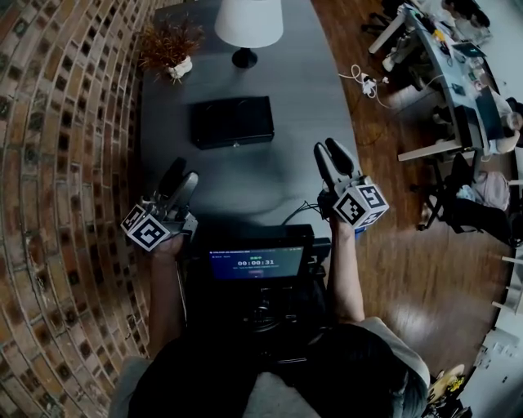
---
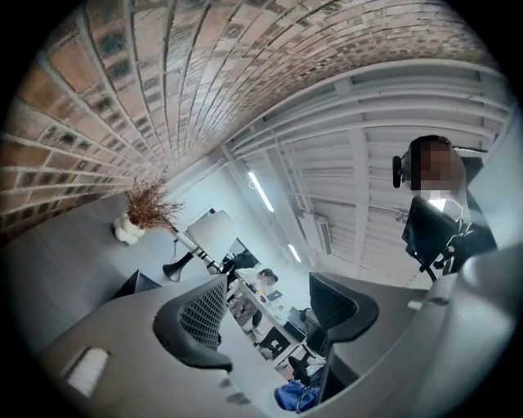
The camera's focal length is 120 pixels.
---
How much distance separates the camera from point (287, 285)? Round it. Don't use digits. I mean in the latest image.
Four hundred two centimetres
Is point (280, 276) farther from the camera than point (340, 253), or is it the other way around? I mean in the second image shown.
Point (280, 276)
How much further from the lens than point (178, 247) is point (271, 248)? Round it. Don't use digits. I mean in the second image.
Four hundred seventy centimetres
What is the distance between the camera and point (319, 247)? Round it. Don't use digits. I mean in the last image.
Three hundred thirty-four centimetres
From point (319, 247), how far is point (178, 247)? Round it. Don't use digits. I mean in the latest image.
Three hundred fifty centimetres
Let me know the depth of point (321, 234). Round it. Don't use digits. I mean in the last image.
Two hundred eighty-six centimetres
